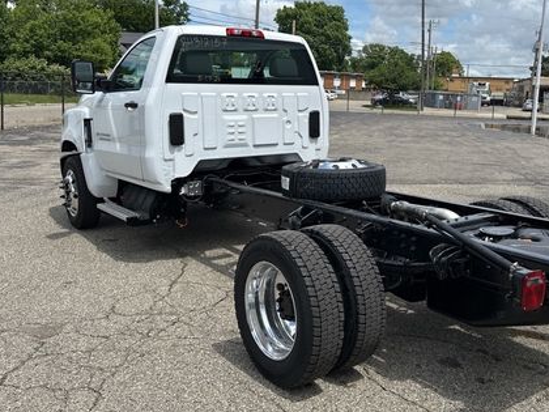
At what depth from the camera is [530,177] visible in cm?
1250

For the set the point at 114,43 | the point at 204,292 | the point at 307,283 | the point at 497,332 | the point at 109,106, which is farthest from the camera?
the point at 114,43

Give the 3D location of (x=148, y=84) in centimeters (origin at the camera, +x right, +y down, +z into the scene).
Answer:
(-112, -109, 565)

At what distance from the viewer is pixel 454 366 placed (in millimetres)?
3913

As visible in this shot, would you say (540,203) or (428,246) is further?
(540,203)

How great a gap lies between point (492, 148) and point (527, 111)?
52.5m

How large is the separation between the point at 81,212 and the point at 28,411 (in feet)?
12.8

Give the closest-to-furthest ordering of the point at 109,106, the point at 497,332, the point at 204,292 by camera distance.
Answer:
the point at 497,332 < the point at 204,292 < the point at 109,106

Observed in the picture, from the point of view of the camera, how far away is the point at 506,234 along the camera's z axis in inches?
153

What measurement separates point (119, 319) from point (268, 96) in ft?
8.59

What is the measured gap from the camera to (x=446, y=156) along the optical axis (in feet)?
53.1

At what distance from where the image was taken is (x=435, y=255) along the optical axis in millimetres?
3481

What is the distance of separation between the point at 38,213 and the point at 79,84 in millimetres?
2309

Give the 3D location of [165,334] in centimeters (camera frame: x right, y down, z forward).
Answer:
(-74, 87, 444)

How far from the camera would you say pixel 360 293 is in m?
3.39

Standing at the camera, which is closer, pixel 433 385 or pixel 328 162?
pixel 433 385

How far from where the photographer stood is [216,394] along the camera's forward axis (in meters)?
3.60

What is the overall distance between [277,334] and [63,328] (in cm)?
162

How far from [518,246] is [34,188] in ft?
27.5

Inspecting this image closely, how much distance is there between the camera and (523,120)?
4596 centimetres

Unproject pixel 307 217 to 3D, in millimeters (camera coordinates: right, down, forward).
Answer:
(250, 86, 4685)

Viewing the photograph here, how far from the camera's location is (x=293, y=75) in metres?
6.40

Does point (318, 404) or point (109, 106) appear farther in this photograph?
point (109, 106)
